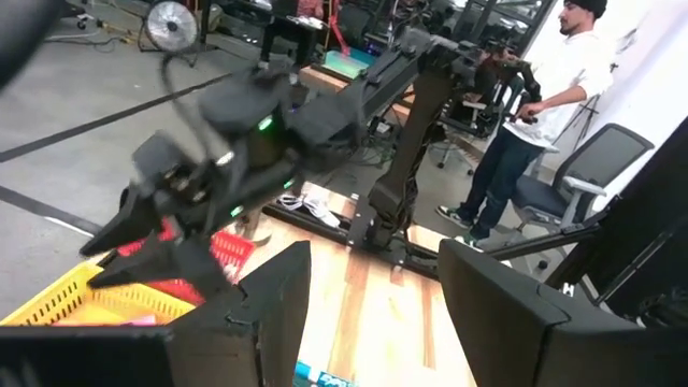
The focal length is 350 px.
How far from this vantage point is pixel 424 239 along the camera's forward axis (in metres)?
0.823

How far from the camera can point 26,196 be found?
160.6 cm

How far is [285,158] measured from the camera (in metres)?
0.341

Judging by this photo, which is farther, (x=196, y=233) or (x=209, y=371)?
(x=196, y=233)

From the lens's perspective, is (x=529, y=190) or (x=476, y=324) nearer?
(x=476, y=324)

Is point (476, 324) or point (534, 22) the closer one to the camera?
point (476, 324)

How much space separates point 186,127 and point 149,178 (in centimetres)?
262.6

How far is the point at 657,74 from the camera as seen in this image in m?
3.188

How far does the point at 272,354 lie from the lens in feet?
0.224

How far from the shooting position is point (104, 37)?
352.0cm

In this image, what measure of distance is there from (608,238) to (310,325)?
52.9 centimetres

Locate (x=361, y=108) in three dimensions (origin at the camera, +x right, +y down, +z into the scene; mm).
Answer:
(18, -101, 396)

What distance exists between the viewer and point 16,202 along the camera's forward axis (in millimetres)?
1559

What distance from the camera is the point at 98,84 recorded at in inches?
106.38

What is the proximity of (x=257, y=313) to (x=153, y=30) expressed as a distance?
165.86 inches

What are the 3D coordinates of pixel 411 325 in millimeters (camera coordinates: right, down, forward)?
(111, 220, 595)

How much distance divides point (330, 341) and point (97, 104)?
9.068ft
